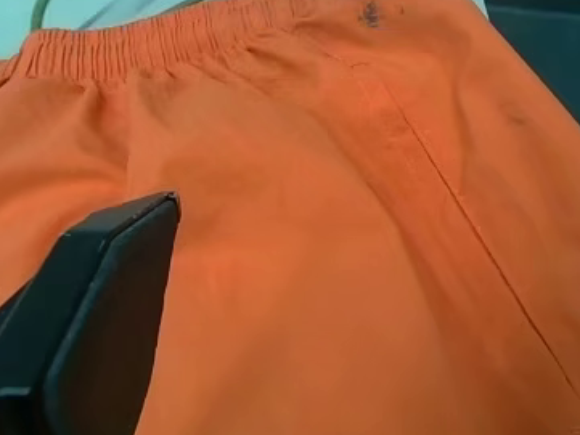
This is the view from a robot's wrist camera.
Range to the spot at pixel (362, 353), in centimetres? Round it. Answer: It's 17 centimetres away.
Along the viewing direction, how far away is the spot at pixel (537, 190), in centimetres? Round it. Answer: I'd say 18 centimetres.
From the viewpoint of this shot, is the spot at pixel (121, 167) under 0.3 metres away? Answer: Yes
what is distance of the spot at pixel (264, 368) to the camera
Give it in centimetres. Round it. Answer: Close to 17 centimetres.
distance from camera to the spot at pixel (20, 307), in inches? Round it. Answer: I'd say 3 inches.
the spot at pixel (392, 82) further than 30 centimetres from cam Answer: No
